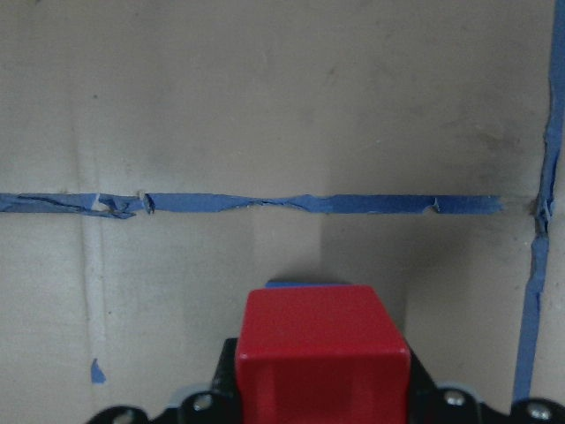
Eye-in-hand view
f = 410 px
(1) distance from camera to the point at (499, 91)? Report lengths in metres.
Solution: 0.206 m
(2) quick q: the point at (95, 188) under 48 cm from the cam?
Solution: yes
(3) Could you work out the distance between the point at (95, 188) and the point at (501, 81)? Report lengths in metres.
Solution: 0.213 m
